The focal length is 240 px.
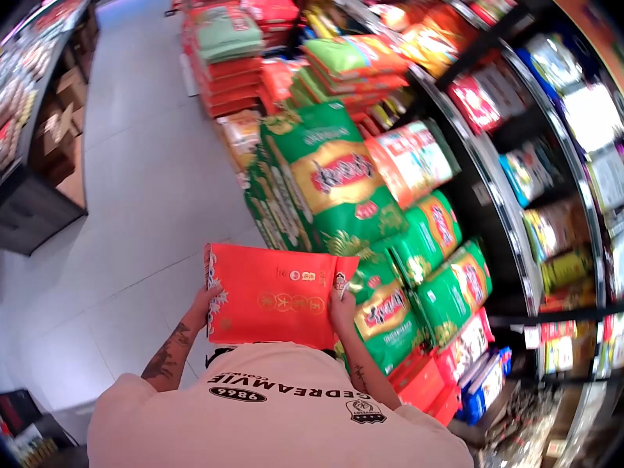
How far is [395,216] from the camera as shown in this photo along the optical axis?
33.45 inches

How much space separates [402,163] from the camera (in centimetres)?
104.4

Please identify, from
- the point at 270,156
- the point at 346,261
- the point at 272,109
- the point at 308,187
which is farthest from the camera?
the point at 272,109

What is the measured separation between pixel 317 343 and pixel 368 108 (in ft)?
4.286

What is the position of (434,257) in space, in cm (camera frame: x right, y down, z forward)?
(66.0, 12.3, 117.0)

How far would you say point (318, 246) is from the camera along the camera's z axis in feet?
2.763

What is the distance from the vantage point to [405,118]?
3.957 feet

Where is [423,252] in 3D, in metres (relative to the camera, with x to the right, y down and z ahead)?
(0.584, 0.094, 1.160)

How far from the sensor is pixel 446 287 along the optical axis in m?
1.045

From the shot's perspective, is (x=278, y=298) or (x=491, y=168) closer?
(x=278, y=298)

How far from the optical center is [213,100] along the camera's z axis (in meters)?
1.324

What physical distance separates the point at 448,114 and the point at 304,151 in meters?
0.725

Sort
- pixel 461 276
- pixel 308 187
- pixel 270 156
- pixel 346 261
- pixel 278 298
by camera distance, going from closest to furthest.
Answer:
pixel 278 298
pixel 346 261
pixel 308 187
pixel 270 156
pixel 461 276

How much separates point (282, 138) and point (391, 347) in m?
1.053

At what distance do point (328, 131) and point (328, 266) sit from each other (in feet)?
1.737

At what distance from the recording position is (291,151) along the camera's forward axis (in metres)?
0.810

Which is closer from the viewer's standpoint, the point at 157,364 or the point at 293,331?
the point at 157,364

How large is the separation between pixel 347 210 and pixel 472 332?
1.046m

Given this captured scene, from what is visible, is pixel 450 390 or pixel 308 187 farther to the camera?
pixel 450 390

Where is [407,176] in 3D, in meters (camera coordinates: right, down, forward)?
(0.450, -0.270, 1.042)

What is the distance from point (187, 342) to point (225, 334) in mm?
102

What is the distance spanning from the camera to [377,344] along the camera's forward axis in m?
1.046

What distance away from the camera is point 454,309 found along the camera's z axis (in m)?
1.026
